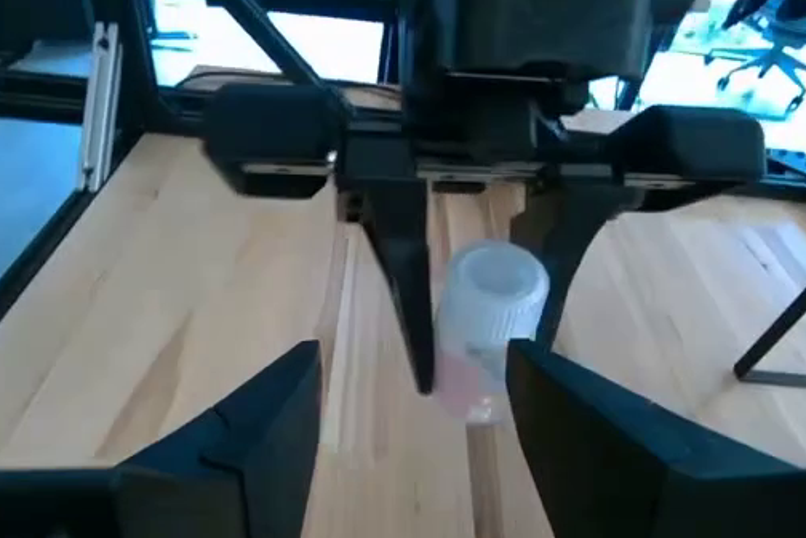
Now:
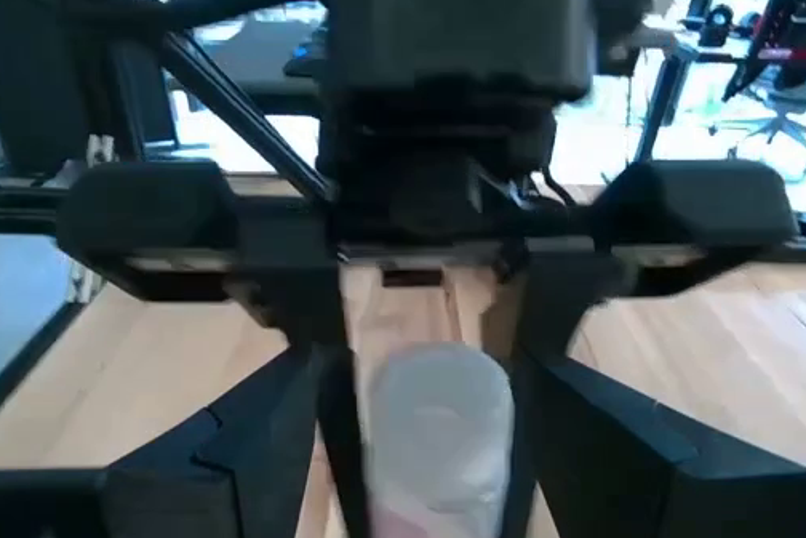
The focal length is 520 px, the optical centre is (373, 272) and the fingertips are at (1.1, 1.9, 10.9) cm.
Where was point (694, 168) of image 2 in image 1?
[697, 116]
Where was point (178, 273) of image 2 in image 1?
[274, 174]
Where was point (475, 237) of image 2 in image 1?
[519, 160]
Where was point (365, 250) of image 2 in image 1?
[432, 166]
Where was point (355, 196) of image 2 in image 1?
[428, 123]
